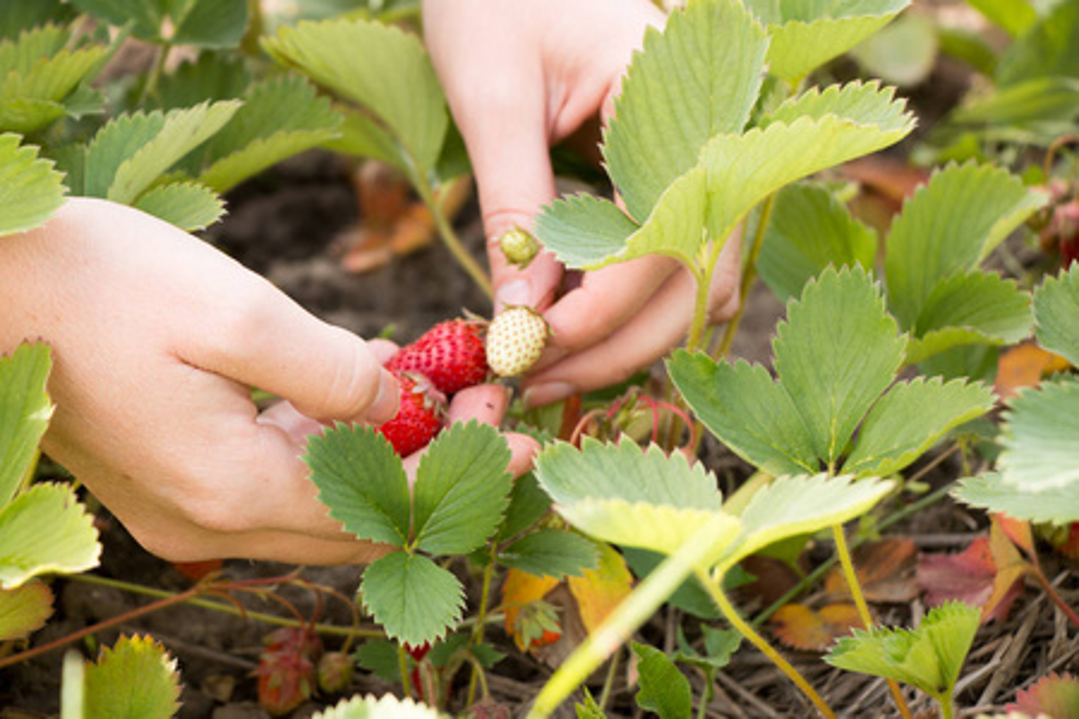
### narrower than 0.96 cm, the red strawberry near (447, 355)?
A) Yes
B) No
B

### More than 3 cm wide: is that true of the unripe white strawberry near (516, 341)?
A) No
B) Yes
A

